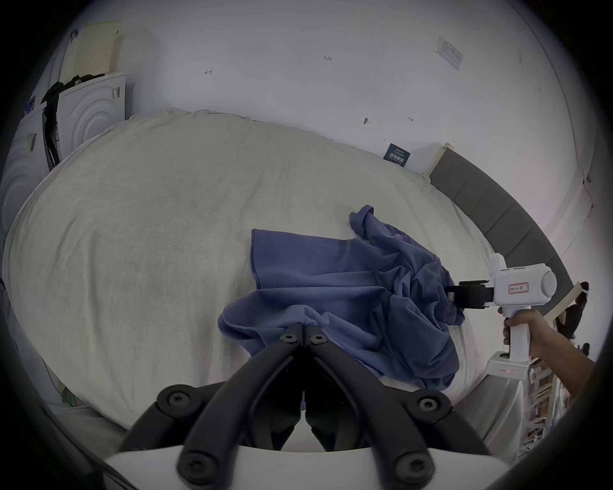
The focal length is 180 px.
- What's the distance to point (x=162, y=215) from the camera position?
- Roughly 9 in from the viewpoint.
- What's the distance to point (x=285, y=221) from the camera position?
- Roughly 12 in from the viewpoint.
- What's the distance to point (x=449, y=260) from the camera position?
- Roughly 16 in from the viewpoint.
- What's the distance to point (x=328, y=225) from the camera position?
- Roughly 13 in from the viewpoint.
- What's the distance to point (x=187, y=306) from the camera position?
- Roughly 7 in from the viewpoint.
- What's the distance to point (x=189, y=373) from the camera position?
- Roughly 5 in from the viewpoint.
